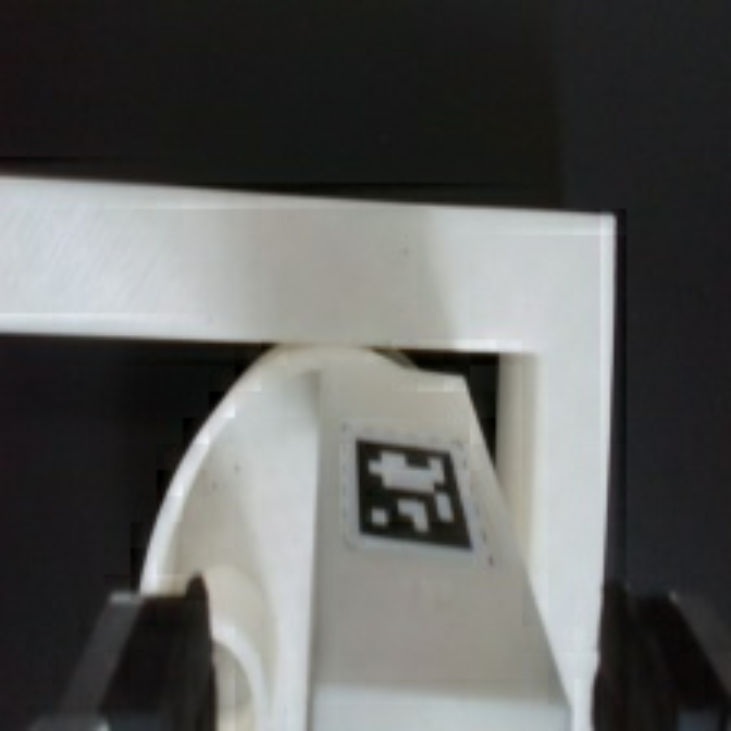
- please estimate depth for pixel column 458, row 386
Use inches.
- Approximately 5.0 inches.
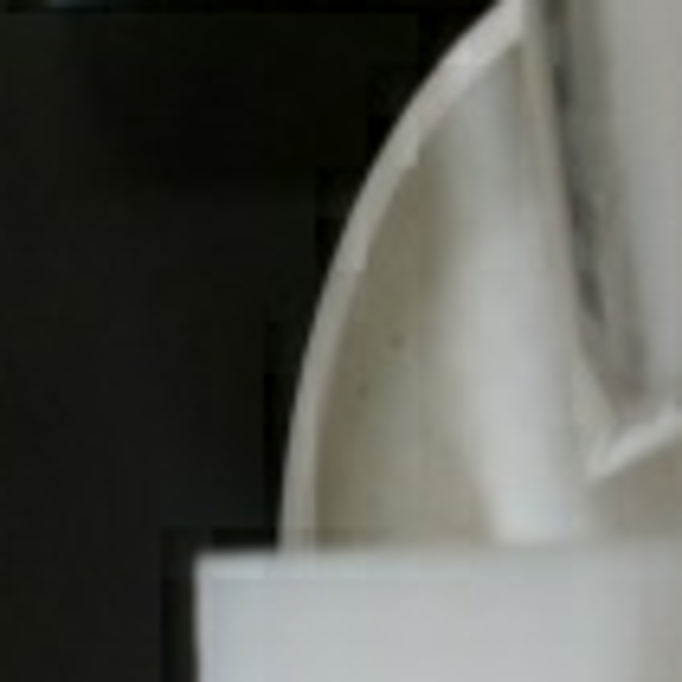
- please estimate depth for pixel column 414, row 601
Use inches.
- Approximately 3.1 inches.
